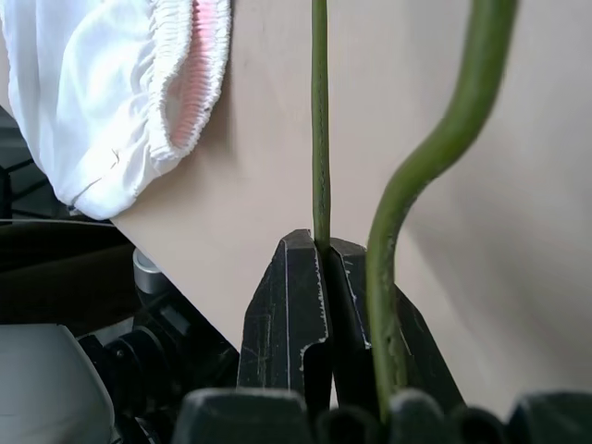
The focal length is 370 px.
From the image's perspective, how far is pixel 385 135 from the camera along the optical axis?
137 mm

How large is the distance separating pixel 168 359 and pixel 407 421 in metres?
0.354

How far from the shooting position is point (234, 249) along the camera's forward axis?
0.660 feet

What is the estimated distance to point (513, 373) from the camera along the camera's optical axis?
0.120 m

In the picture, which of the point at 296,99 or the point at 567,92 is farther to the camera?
the point at 296,99

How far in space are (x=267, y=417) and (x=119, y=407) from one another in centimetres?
33.6

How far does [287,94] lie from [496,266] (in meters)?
0.108

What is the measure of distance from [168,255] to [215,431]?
0.706 ft

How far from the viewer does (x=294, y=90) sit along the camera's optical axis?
0.158 m

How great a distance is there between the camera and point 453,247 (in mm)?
127

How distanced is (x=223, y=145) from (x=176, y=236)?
79 millimetres

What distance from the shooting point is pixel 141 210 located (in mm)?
258

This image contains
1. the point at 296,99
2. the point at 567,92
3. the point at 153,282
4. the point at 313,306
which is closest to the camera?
the point at 313,306

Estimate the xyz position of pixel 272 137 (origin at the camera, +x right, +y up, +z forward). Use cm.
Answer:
(-0.9, 3.9, 16.9)

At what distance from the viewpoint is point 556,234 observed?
0.108 meters

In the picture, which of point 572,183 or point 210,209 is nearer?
point 572,183

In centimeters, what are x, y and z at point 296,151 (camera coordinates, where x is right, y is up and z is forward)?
(0.2, 3.1, 16.2)

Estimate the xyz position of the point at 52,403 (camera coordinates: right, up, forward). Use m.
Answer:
(-0.177, -0.135, 0.263)

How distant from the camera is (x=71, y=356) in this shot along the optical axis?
0.297 meters

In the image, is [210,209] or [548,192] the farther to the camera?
[210,209]

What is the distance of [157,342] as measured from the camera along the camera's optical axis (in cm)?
36.4

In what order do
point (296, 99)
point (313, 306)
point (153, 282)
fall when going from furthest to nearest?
point (153, 282)
point (296, 99)
point (313, 306)

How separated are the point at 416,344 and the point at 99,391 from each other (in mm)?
310
